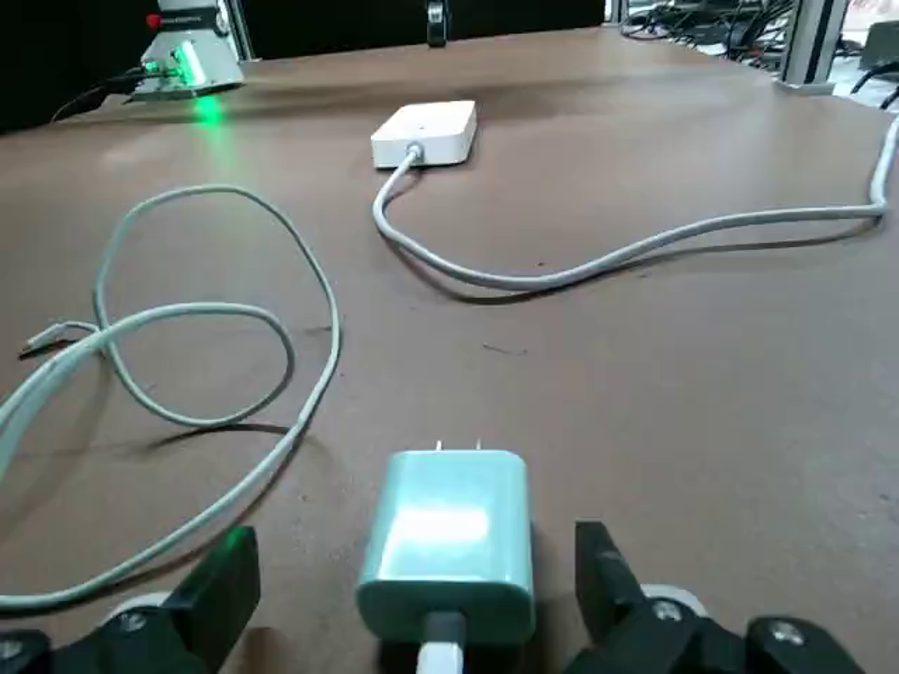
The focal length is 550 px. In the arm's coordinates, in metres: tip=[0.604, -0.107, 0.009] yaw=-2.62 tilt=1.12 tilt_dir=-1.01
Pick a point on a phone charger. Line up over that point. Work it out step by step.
Phone charger: at (450, 541)
Where the gripper would land: (421, 529)
Offset right in the picture ≈ 0.010 m
Offset up in the picture ≈ -0.019 m
Picture right, in the arm's axes = (cos(yaw), sin(yaw)) = (cos(-2.62), sin(-2.62)) = (-0.867, -0.498)
Picture up, in the arm's axes = (-sin(yaw), cos(yaw)) = (0.498, -0.867)
Move = offset right * picture right + offset up * picture up = 0.010 * (-0.867, -0.498) + (-0.019) * (0.498, -0.867) = (-0.018, 0.011) m
New position = tip + move = (0.604, -0.107) + (-0.018, 0.011) = (0.586, -0.096) m
Length of the move = sqrt((-0.018)^2 + 0.011^2) = 0.021 m
Lined up before the move (within 0.02 m)? 0.021 >= 0.02, so no
